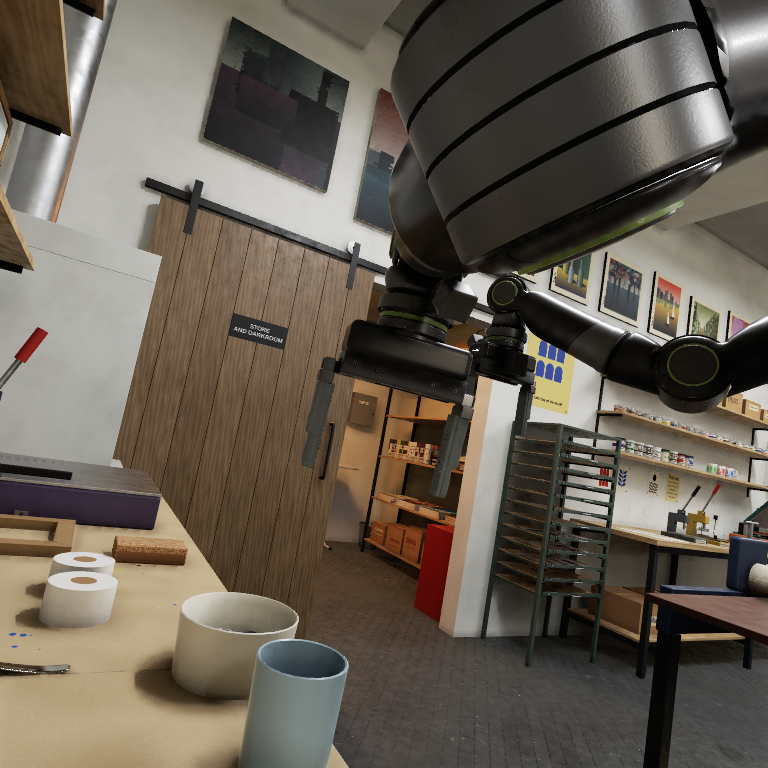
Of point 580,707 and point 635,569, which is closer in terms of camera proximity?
point 580,707

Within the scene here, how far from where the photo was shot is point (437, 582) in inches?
146.28

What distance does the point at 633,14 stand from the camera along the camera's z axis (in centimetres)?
13.6

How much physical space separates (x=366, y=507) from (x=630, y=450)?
3.116 metres

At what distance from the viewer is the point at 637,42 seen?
13.8 centimetres

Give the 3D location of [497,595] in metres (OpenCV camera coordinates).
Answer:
(0.782, 1.457, 3.561)

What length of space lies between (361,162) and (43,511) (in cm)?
270.7

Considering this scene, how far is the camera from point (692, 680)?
3.381 meters

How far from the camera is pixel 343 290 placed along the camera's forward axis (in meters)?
2.959

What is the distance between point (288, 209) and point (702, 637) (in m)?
4.007

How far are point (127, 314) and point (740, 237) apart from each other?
548.8 centimetres

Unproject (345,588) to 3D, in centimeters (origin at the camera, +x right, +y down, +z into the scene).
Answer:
(-30.2, 160.2, 404.7)

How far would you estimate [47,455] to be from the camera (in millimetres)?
1497

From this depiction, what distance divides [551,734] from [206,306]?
2.569 m

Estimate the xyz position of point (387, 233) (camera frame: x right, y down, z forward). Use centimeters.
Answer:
(2.2, -92.9, 319.1)

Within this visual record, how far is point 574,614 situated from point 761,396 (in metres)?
3.366

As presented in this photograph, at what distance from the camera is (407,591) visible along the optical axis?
4.294m

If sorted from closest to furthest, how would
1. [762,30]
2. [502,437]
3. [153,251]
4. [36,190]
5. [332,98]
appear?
[762,30]
[36,190]
[153,251]
[332,98]
[502,437]

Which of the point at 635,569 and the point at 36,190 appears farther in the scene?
the point at 635,569

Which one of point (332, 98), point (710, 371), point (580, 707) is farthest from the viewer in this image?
point (332, 98)

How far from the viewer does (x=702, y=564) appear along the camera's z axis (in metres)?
4.763

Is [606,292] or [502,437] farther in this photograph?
[606,292]

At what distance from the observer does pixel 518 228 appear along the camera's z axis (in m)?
0.156
